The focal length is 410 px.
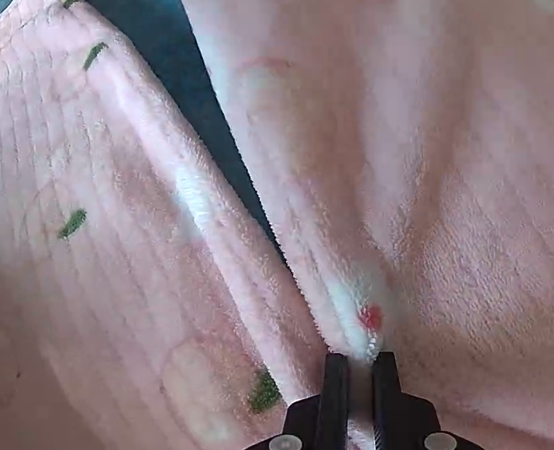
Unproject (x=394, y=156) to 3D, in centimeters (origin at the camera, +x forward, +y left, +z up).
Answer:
(11.5, -3.4, 2.1)

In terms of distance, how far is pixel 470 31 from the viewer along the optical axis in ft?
0.39

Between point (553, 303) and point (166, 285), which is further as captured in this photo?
point (166, 285)

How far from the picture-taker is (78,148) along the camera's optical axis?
0.15 m

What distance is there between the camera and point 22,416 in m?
0.12

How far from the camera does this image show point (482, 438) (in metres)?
0.09

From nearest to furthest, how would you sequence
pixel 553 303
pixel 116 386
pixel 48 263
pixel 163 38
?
pixel 553 303 → pixel 116 386 → pixel 48 263 → pixel 163 38

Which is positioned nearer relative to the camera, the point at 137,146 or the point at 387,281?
the point at 387,281

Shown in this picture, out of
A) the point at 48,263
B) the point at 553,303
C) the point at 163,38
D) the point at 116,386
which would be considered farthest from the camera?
the point at 163,38

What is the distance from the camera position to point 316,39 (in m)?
0.14

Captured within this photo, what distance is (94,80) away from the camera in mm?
154

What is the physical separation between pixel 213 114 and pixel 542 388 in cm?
13.8

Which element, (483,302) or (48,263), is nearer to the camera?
(483,302)

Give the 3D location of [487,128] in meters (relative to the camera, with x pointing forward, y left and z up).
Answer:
(0.109, -0.062, 0.031)

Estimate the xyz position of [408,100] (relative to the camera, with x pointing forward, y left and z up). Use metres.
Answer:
(0.119, -0.039, 0.039)

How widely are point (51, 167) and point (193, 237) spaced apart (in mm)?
78

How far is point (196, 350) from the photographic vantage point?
11.3 centimetres

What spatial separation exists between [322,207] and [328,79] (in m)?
0.05

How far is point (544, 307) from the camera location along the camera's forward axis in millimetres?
89

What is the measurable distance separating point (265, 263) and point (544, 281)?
0.08 m

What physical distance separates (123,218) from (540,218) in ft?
0.43

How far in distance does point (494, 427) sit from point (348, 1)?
0.504ft

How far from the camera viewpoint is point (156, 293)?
12.2 centimetres
